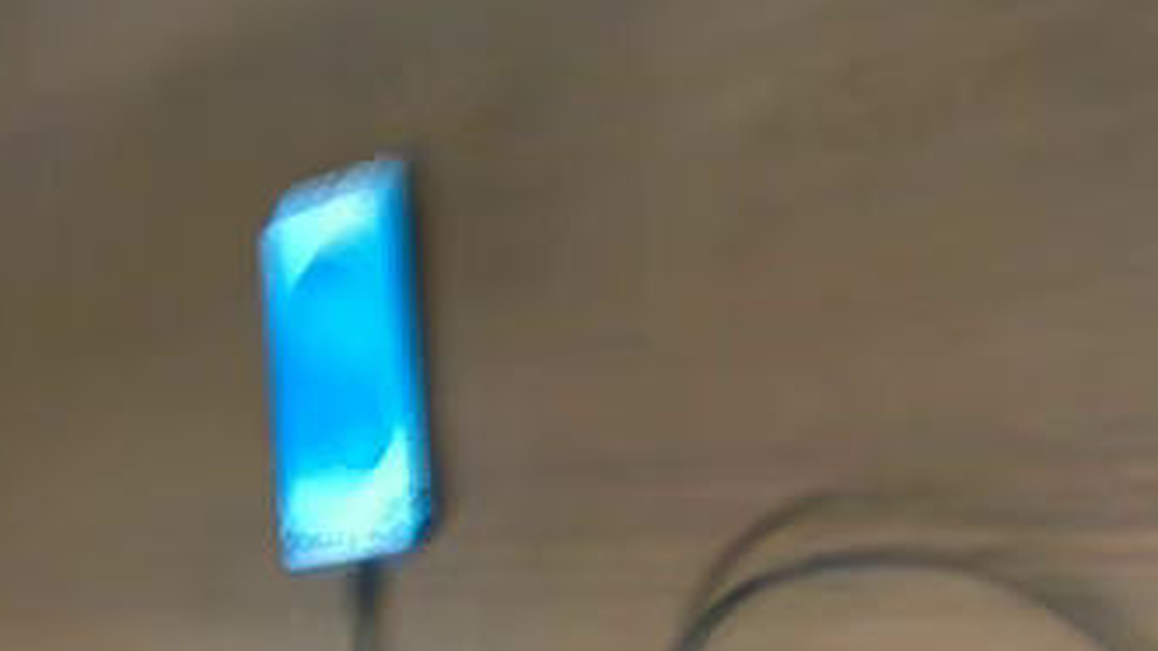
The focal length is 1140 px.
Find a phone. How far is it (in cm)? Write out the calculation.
Location: (355, 453)
Edge pixels: (330, 176), (360, 560)
Size in the image = √((360 − 330)² + (560 − 176)²) = 385 px
Actual size ≈ 16.9 cm
Depth = focal length × actual size ÷ size in the image = 1140 × 16.9 ÷ 385 = 50.0 cm
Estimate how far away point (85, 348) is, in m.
0.58
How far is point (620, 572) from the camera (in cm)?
41.8
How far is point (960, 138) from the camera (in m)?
0.38
